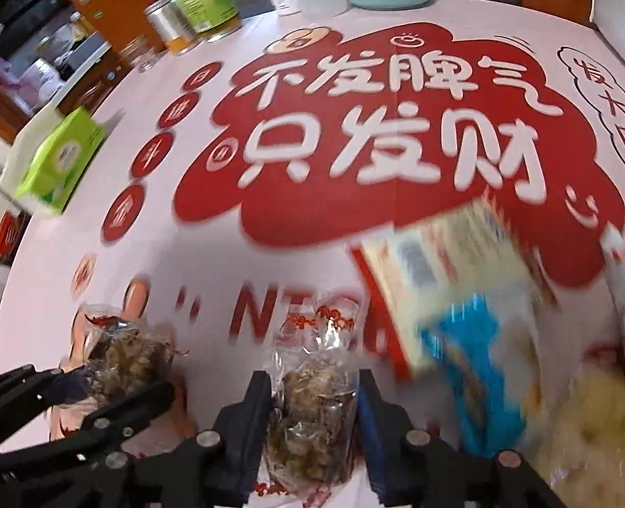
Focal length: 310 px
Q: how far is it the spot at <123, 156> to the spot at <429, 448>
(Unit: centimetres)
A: Somewhere around 36.4 centimetres.
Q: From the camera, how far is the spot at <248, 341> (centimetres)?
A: Somewhere near 15.1 centimetres.
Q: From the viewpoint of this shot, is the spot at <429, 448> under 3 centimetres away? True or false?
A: false
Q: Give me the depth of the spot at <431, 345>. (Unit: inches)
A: Somewhere near 4.0 inches.
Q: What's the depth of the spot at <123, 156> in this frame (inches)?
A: Around 11.3 inches.
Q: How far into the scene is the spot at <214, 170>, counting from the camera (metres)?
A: 0.219 metres.
